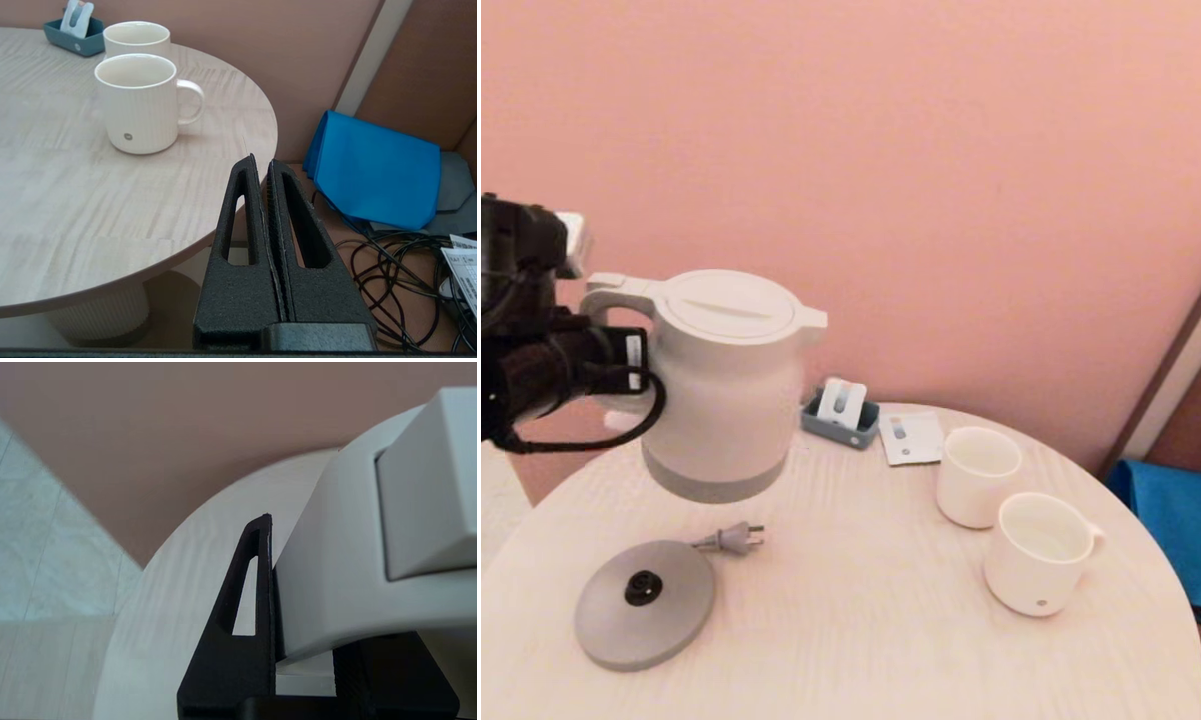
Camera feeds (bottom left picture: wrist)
The surface at (40, 626) to the surface at (125, 665), how far in meters?
1.040m.
The surface at (382, 367) to the surface at (101, 386), how far in meters?
0.332m.
The surface at (79, 544) to the surface at (105, 620), how far in meters?
0.334m.
How far back from the surface at (101, 386) is the surface at (105, 620) along the optical axis in meters?
0.790m.
Work out how much farther the surface at (40, 626) lies from the camera than the surface at (169, 405) does. In meters, please.
0.788m.
Checking: how far is the surface at (382, 367) from my camera right now in meters?
0.401m.
Distance from camera: which is greater, the surface at (125, 665) or the surface at (79, 544)?
The surface at (79, 544).
